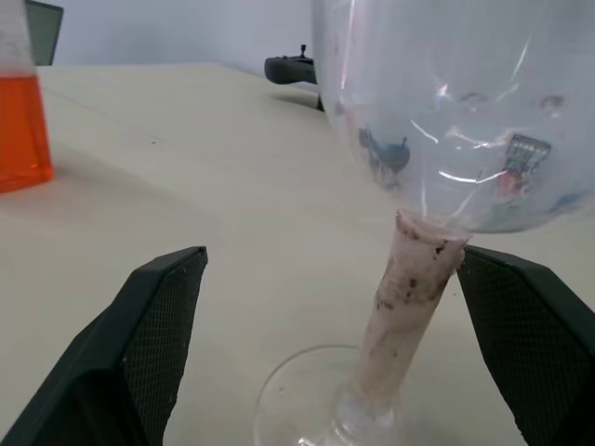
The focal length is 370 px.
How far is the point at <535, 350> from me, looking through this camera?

approximately 2.6 inches

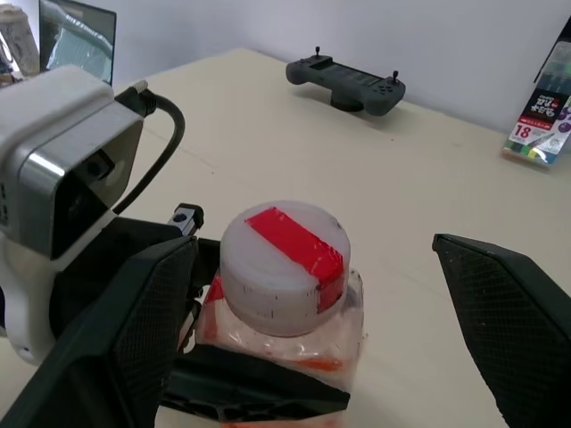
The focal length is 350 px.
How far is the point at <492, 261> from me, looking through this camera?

approximately 3.0 inches

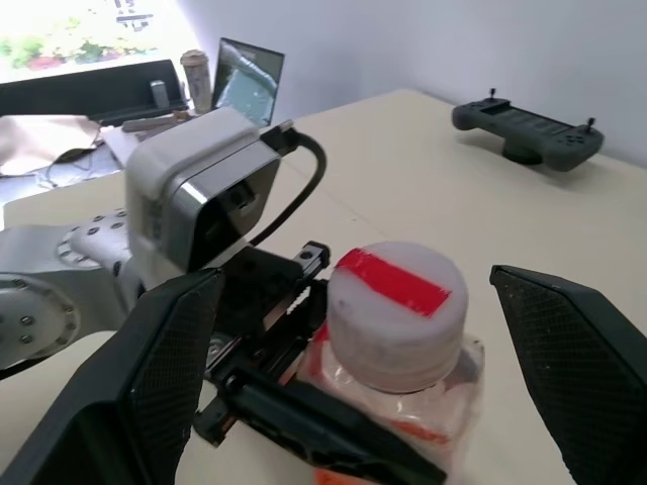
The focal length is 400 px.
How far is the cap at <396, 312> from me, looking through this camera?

approximately 4.0 inches

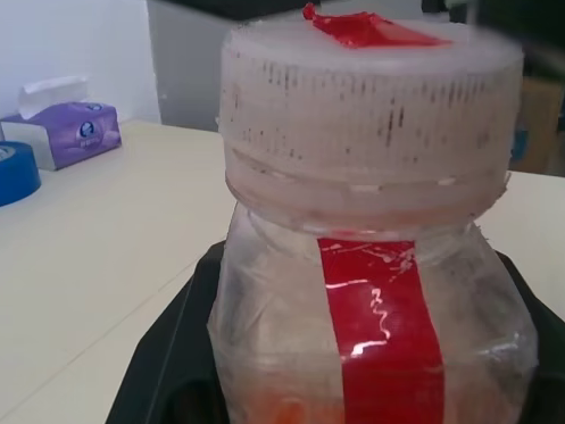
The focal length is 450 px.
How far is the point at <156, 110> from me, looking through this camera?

approximately 34.0 inches

